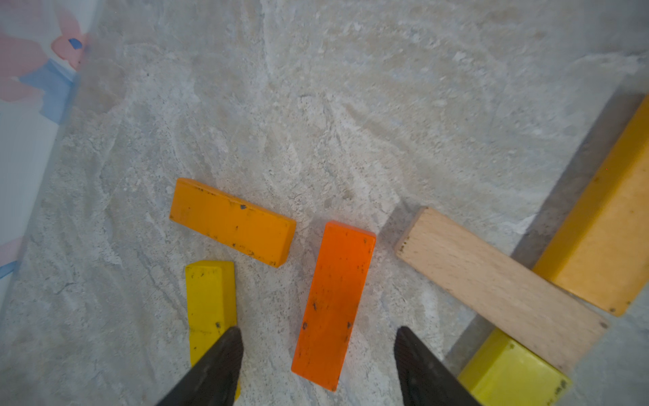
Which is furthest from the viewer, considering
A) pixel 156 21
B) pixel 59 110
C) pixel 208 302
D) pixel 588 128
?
pixel 59 110

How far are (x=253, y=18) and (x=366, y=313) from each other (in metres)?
0.192

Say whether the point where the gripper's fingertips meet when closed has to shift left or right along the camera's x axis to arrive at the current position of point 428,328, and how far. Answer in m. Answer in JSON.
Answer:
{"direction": "right", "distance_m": 0.061}

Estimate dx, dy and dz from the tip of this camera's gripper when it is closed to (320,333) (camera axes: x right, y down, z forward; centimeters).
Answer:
(0.0, 1.8, 3.6)

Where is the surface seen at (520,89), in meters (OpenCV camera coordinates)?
(0.101, -0.055, 0.114)

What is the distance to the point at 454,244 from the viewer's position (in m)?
0.111

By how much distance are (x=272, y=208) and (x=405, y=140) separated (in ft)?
0.299

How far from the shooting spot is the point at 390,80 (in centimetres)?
13.0

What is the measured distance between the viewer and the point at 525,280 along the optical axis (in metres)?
0.105

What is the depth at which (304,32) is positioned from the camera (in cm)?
14.1

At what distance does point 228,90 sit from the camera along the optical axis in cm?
15.6

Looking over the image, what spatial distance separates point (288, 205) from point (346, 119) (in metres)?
0.062

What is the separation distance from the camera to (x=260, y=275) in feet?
0.512

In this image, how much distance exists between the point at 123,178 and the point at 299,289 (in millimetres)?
167

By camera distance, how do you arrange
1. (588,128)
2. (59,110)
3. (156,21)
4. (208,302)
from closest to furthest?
(588,128)
(208,302)
(156,21)
(59,110)

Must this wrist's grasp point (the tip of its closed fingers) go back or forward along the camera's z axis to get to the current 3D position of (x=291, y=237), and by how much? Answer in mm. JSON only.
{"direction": "forward", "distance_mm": 47}

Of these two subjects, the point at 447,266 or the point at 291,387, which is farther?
the point at 291,387

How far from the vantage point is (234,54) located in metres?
0.154

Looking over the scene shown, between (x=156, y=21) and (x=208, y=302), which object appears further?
(x=156, y=21)

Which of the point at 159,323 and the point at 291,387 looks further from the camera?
the point at 159,323

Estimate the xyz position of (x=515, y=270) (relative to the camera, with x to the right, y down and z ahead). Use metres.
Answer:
(0.091, 0.028, 0.105)

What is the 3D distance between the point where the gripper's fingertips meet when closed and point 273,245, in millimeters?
58

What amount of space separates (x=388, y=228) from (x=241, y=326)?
12.1cm

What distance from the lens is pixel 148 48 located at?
17.3 centimetres

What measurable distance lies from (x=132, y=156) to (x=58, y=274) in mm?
137

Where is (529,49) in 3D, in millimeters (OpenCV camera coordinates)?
(104, -73, 113)

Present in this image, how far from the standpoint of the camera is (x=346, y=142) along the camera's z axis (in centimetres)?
13.7
